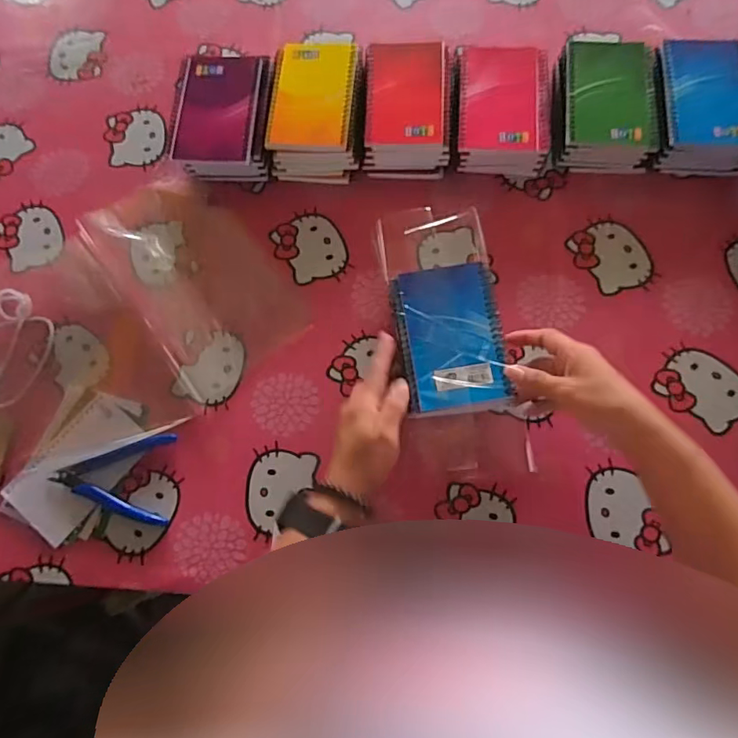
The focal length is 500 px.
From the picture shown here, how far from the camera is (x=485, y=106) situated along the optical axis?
0.528m

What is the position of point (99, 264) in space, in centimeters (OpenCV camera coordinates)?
(-29.4, -11.4, 54.6)

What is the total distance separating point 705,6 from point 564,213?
0.336 meters

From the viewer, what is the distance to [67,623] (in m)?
1.214

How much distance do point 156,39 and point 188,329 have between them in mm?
395

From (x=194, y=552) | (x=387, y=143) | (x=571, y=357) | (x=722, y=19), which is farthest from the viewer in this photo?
(x=722, y=19)

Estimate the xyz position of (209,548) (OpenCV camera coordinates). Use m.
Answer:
(-0.151, 0.169, 0.474)

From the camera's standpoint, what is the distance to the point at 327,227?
0.551 m

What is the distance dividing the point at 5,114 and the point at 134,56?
0.171 metres

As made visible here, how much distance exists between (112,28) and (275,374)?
1.676 ft

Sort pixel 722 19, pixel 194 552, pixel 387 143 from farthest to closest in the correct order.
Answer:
1. pixel 722 19
2. pixel 387 143
3. pixel 194 552

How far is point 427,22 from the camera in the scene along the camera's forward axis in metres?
0.610

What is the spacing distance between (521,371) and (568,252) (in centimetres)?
18.1

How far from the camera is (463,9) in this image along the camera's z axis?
24.09 inches

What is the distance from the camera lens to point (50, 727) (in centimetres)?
114.1

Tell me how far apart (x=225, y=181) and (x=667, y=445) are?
50.8cm

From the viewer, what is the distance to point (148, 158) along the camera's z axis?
58.3 centimetres

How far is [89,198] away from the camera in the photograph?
1.851ft

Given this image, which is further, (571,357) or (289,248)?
(289,248)

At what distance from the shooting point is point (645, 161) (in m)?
0.529

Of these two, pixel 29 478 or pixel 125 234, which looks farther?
pixel 125 234

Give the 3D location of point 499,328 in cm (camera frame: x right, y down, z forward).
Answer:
(11.8, -3.7, 45.5)

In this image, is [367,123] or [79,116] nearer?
[367,123]
